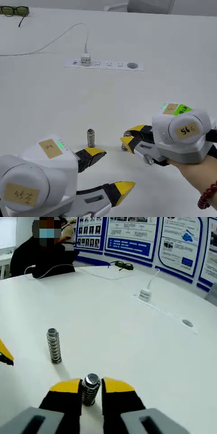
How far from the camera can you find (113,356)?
208mm

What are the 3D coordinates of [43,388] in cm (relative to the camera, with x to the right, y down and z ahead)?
(-8.0, 8.3, 13.7)

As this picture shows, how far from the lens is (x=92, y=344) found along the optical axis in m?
0.22

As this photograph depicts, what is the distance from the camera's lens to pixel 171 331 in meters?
0.30

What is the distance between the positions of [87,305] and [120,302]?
0.355ft

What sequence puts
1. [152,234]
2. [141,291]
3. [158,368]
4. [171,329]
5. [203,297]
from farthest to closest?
[152,234] > [203,297] > [141,291] > [171,329] > [158,368]

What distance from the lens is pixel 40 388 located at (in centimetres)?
13.5

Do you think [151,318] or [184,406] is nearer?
[184,406]

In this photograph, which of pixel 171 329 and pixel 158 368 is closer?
pixel 158 368

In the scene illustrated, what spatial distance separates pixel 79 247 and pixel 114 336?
367.3cm

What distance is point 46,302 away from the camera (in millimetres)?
321

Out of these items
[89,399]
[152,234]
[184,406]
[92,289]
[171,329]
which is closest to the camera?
[89,399]

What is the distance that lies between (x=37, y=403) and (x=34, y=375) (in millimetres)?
43

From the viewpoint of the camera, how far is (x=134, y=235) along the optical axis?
6.380ft

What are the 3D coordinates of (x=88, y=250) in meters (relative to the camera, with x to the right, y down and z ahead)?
(-0.480, -1.935, 2.909)

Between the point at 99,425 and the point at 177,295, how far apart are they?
2.218 feet

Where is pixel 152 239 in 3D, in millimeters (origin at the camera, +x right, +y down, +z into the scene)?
(806, -1424, 1764)

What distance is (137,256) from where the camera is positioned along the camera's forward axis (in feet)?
6.94

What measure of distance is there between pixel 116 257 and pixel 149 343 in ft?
8.64

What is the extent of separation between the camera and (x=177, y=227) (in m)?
1.36

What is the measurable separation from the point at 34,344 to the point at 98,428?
0.544 ft

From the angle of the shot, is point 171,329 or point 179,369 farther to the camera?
point 171,329

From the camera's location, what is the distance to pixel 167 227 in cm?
147.6
